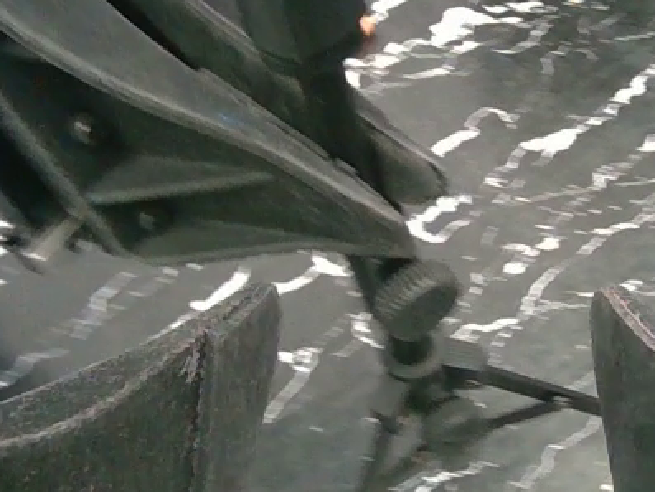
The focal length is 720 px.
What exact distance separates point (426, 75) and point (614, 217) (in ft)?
0.522

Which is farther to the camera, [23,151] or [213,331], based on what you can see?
[23,151]

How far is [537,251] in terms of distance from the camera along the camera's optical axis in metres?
0.349

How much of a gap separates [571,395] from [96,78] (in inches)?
9.31

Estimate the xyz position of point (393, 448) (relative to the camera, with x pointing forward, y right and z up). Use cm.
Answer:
(31.8, 3.0, -8.9)

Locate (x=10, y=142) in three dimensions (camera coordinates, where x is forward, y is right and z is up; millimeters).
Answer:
(186, -74, 25)

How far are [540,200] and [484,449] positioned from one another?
0.134m

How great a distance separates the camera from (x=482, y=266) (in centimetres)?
35.4

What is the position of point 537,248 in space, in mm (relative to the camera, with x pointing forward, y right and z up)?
(350, 106, -2)

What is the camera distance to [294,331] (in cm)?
36.9

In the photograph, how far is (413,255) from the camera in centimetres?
16.9

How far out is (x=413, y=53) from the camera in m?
0.458

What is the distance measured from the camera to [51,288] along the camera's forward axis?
437mm

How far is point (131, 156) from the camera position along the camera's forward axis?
0.611 feet

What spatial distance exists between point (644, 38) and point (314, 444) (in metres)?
0.301

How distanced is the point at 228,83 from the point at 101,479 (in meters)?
0.107

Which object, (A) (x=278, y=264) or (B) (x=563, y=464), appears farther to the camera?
(A) (x=278, y=264)

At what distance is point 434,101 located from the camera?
16.85 inches

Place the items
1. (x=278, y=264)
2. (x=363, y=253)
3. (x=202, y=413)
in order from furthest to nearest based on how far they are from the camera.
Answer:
(x=278, y=264), (x=363, y=253), (x=202, y=413)

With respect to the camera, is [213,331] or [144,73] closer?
[213,331]

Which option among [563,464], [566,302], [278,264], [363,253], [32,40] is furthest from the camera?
[278,264]

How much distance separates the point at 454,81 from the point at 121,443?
0.380 metres

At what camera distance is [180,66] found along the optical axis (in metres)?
0.158
